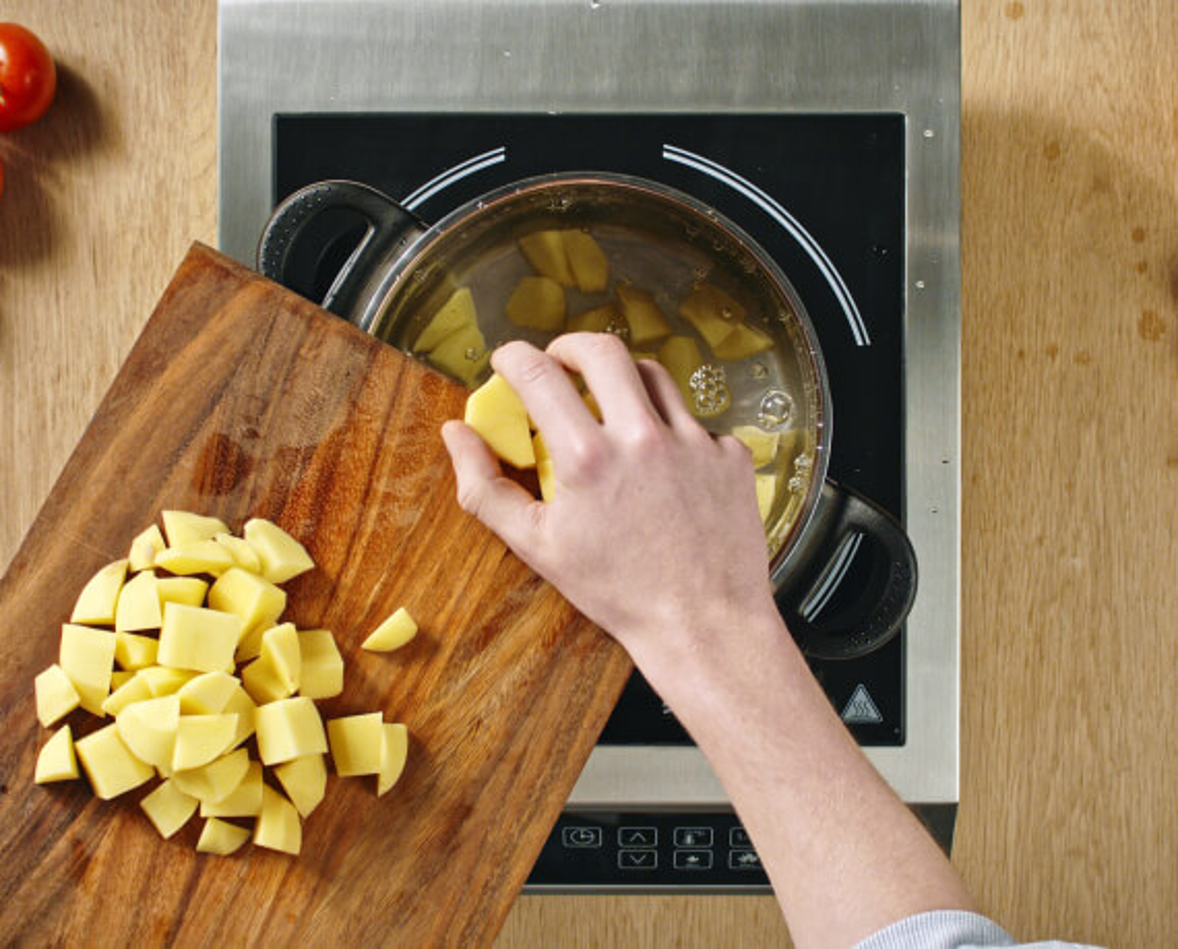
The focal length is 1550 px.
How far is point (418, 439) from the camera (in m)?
0.597
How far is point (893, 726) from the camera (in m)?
0.685
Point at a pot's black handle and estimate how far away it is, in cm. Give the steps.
Location: (831, 565)
Edges: (833, 658), (862, 497)
Size in pixels = sqrt((862 - 833)**2 + (658 - 497)**2) = 164 px
True size ~ 6.9 cm
Depth = focal length * true size / size in pixels = 1550 * 6.9 / 164 = 65.2 cm
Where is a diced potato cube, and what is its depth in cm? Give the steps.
Location: (501, 420)
Edges: (482, 385), (525, 466)
Size in pixels = sqrt((525 - 482)**2 + (466 - 385)**2) = 92 px
True size ~ 3.4 cm
Depth = focal length * true size / size in pixels = 1550 * 3.4 / 92 = 57.3 cm
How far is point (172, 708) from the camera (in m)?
0.553
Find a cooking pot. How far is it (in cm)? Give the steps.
Location: (662, 278)
Edges: (315, 185), (910, 544)
Size in pixels = sqrt((910 - 315)**2 + (544 - 185)**2) = 695 px
True size ~ 28.9 cm
Depth = focal length * true size / size in pixels = 1550 * 28.9 / 695 = 64.5 cm
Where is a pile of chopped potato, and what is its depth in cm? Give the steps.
Location: (209, 685)
Edges: (81, 594), (383, 792)
Size in pixels = sqrt((383 - 81)**2 + (792 - 594)**2) = 361 px
True size ~ 13.2 cm
Depth = focal length * true size / size in pixels = 1550 * 13.2 / 361 = 56.7 cm
